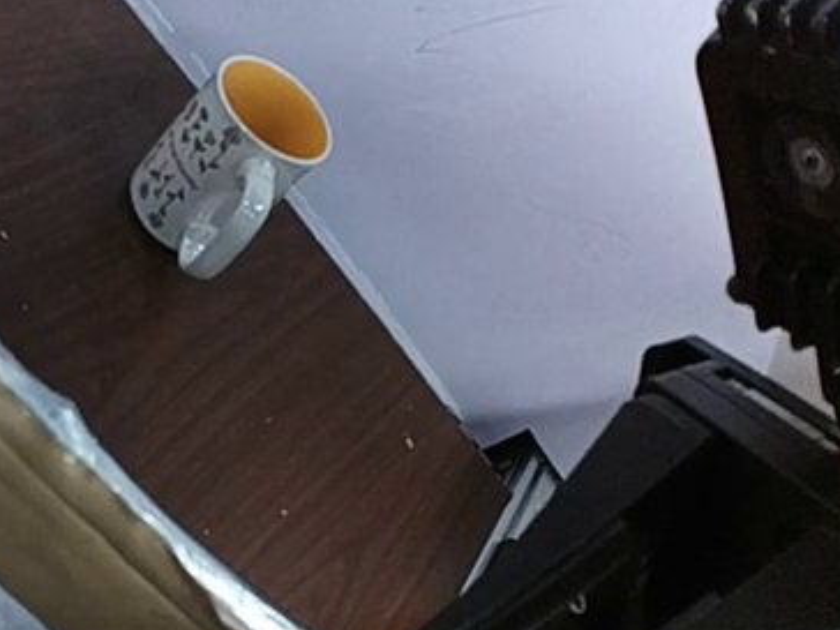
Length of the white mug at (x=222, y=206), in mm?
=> 140 millimeters
